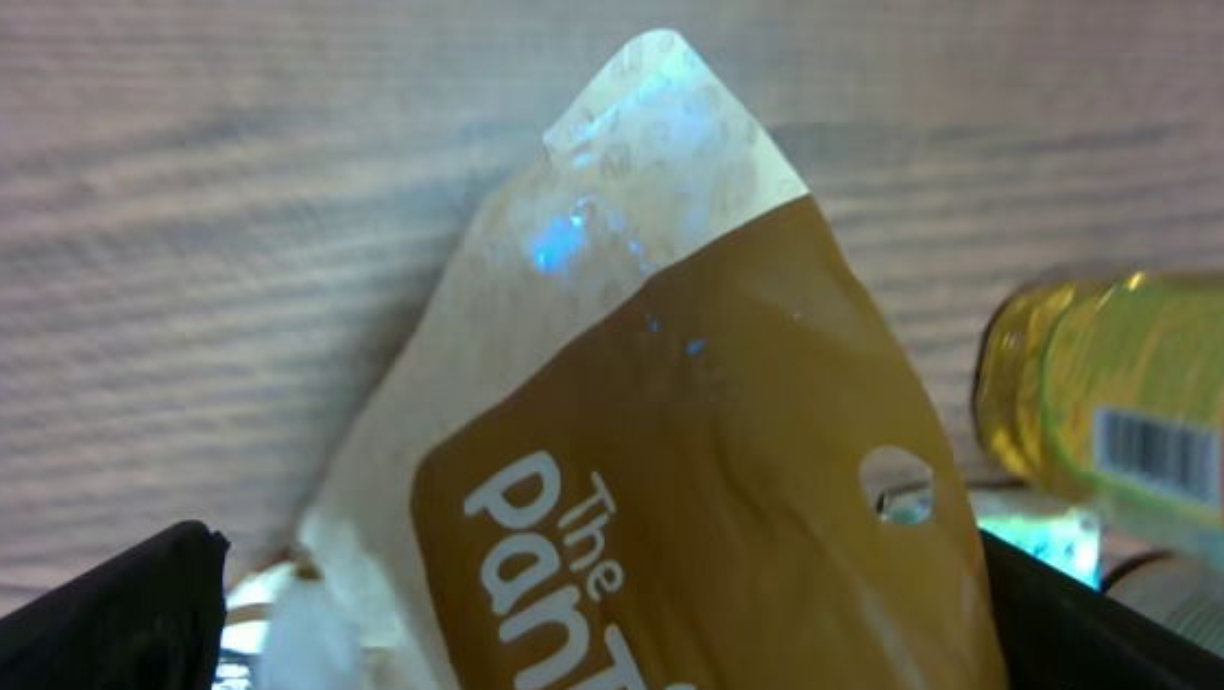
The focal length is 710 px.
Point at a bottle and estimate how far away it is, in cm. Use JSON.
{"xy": [1140, 367], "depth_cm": 15.5}
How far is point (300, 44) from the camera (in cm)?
18.9
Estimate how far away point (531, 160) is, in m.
0.19
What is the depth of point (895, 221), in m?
0.21
